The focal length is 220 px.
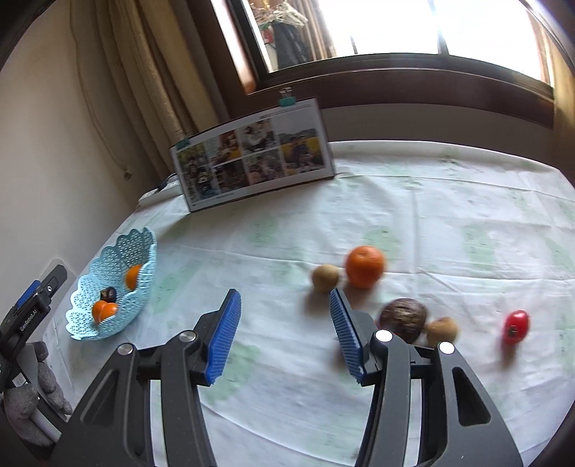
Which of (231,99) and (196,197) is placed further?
(231,99)

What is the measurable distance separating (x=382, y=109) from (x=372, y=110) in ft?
0.11

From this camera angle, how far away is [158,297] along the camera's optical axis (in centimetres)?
25.5

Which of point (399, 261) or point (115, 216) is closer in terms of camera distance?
point (399, 261)

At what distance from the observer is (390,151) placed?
1.184ft

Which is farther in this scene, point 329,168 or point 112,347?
point 329,168

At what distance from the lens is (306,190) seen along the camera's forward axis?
350 millimetres

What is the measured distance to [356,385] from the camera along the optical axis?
128 millimetres

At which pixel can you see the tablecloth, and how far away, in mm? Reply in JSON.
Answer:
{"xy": [431, 201], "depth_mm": 245}

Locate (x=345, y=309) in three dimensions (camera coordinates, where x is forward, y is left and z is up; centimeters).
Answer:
(9.5, -2.7, -3.3)

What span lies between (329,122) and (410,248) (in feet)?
1.91

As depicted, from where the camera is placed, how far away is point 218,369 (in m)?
0.07

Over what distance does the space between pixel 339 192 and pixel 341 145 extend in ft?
0.48

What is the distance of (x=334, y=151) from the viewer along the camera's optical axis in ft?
1.34

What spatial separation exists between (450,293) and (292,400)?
160 mm

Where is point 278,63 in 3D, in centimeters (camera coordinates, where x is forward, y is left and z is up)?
(72.4, 3.1, 73.3)

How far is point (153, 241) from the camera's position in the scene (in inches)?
10.46

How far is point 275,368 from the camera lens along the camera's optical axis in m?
0.16
